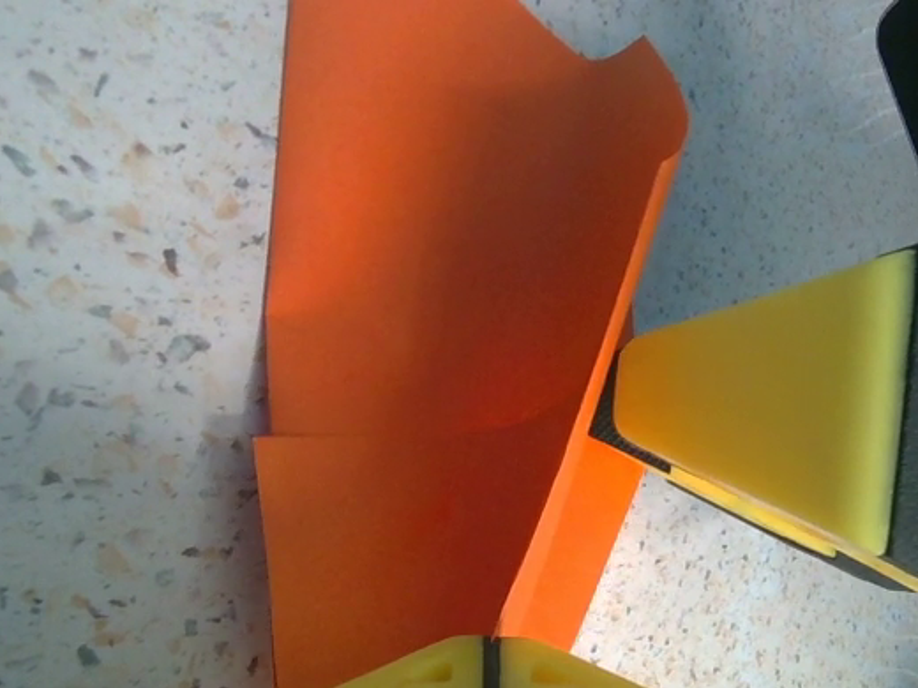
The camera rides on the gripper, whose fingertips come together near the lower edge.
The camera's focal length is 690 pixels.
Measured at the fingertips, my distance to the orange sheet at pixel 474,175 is 9.4cm.
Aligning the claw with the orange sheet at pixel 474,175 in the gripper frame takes 0.5cm to the left and 5.5cm up.
